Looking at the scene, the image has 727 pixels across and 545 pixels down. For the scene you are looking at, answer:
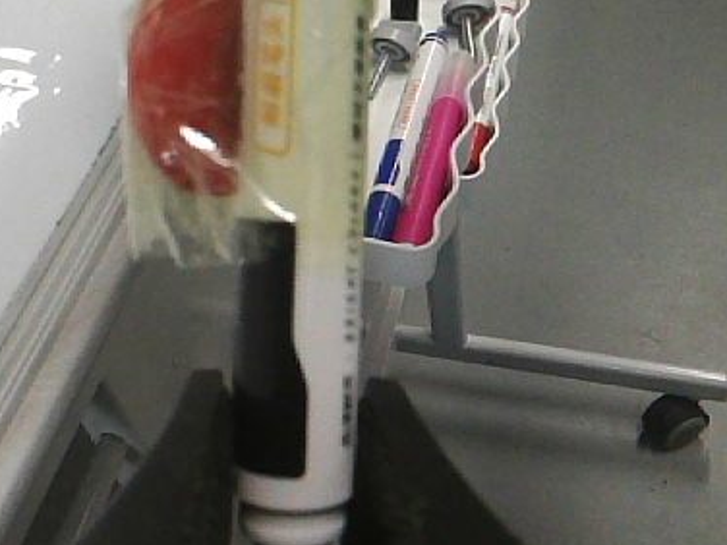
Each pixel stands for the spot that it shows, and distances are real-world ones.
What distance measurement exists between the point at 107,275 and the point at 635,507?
3.154ft

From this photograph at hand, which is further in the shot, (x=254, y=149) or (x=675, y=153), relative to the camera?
(x=675, y=153)

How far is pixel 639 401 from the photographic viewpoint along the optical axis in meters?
1.142

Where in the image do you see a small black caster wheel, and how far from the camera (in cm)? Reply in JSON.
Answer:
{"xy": [673, 420], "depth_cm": 109.9}

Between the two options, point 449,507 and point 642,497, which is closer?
point 449,507

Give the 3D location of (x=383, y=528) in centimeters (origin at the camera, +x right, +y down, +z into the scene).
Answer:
(0.2, 2.3, 8.8)

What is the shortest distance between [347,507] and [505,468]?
40.26 inches

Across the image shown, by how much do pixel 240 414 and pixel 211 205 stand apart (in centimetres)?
2.4

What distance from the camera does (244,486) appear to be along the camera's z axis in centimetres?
10.7

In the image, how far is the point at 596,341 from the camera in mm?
1188

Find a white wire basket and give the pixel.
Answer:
[447,209]

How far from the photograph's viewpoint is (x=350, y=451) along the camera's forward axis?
4.15 inches

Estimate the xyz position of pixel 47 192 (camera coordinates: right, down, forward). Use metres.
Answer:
(-0.069, -0.017, 0.205)

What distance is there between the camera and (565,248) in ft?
4.186

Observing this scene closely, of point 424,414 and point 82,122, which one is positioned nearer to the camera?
point 82,122

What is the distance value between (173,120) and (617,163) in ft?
4.299

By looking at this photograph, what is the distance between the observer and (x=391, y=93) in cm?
47.1

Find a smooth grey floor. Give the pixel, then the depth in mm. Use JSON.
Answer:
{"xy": [644, 138], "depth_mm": 1379}

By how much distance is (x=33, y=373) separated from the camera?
0.619 feet

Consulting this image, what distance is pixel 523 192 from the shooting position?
1337mm
